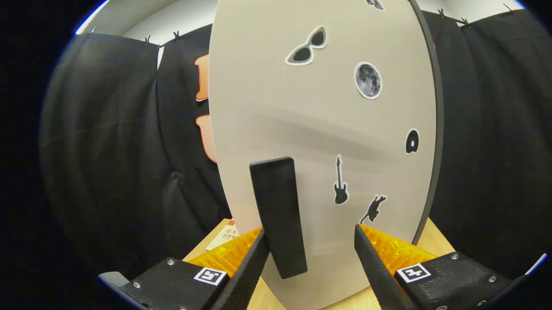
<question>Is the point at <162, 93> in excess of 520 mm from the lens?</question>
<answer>yes</answer>
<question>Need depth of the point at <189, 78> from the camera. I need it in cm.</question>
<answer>Looks like 84.9 cm.</answer>
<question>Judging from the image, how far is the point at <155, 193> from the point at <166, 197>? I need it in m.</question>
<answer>approx 0.074 m</answer>
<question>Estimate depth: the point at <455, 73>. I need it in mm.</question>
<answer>Approximately 523 mm.</answer>
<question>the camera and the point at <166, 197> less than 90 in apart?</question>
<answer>yes</answer>
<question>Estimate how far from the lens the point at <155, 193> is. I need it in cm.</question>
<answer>92.2 cm or so.</answer>
